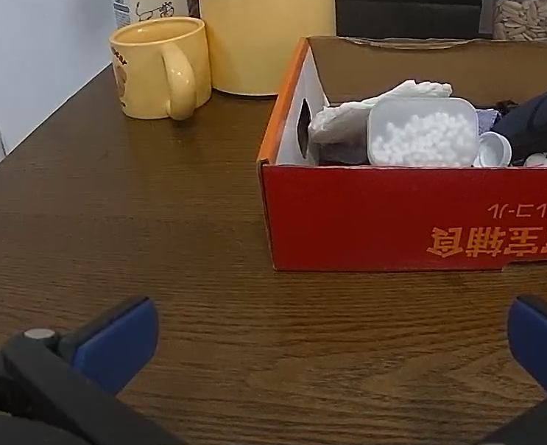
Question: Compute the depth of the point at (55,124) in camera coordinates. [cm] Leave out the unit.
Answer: 52.5

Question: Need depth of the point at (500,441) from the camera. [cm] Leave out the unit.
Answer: 6.4

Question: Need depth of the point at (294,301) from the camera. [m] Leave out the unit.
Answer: 0.296

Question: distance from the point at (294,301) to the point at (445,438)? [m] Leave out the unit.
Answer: 0.113

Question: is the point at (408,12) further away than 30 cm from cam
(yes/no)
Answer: yes

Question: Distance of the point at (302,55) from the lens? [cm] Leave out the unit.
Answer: 42.5

